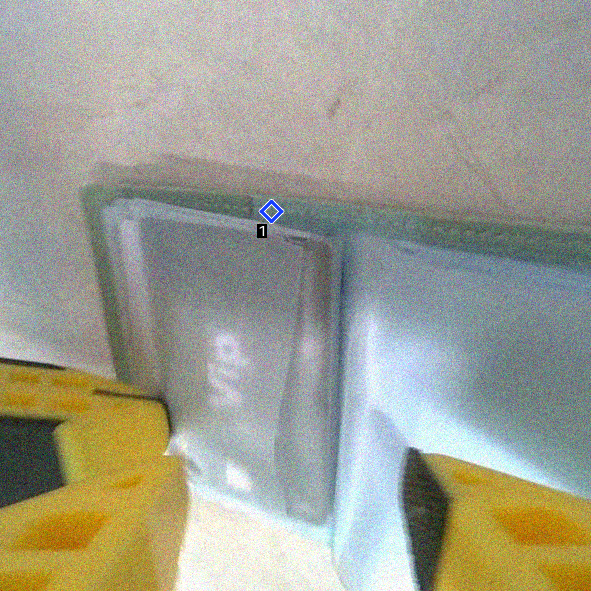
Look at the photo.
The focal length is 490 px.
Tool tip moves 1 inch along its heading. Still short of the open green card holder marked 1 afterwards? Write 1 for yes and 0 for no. 1
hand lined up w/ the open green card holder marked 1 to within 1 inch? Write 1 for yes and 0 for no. 0
